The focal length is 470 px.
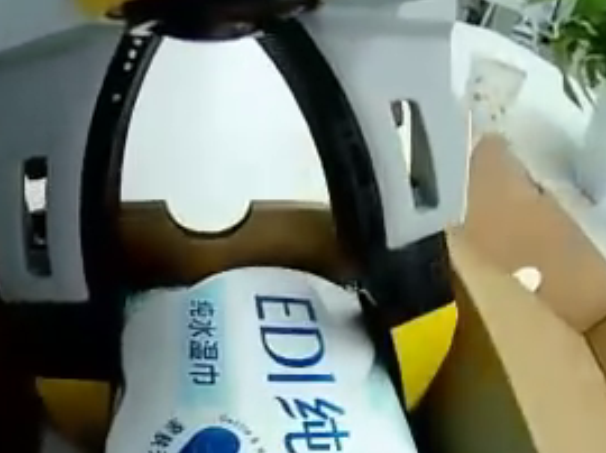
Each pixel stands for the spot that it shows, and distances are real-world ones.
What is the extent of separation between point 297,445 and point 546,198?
0.147m

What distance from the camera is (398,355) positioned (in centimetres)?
12.4

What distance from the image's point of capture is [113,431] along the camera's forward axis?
0.305 feet

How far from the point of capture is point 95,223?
0.097 meters

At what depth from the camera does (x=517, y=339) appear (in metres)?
0.140

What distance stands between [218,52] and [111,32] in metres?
0.608

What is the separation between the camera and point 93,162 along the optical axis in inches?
3.58

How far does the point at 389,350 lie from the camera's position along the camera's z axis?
0.413 feet

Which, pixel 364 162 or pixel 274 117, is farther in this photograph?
pixel 274 117

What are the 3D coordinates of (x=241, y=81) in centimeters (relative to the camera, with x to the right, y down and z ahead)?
(-6.9, -17.2, 53.6)

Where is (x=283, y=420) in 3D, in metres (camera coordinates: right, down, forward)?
(-0.004, 0.043, 0.100)

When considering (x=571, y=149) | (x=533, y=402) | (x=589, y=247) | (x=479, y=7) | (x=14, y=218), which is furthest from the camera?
(x=479, y=7)

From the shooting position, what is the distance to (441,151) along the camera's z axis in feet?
0.337

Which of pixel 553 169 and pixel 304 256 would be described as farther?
pixel 553 169

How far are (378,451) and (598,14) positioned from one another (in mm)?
450

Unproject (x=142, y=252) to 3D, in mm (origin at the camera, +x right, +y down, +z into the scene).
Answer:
(-55, 7, 158)

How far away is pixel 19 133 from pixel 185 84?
461mm

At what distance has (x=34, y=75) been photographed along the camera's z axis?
7.6cm

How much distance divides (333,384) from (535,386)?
62 millimetres

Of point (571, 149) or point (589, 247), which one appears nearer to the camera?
point (589, 247)

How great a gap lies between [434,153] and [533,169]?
432mm

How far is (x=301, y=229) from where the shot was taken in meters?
0.163

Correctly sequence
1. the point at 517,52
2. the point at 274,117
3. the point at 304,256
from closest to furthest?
the point at 304,256 < the point at 274,117 < the point at 517,52
